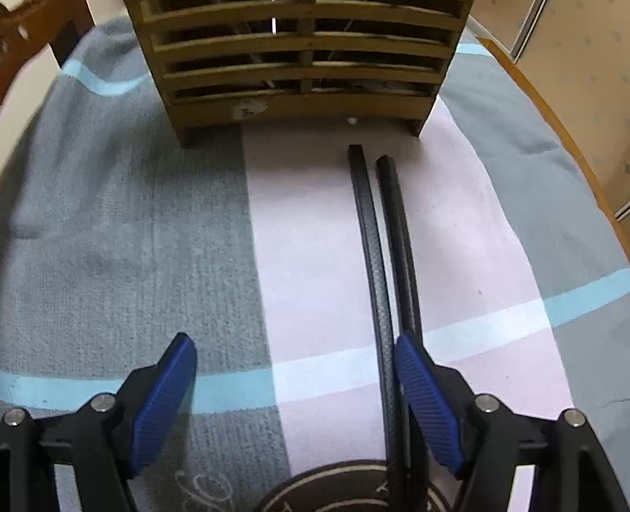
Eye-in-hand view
the surface at 299,173 observed depth:
159 mm.
the surface at 132,62 depth estimate:
198 mm.
Euclidean the surface at 304,93–the surface at 82,96:
157 mm.
dist the surface at 235,407 to the surface at 299,173:
109 mm.
the surface at 237,176 camera distance:
157 mm.
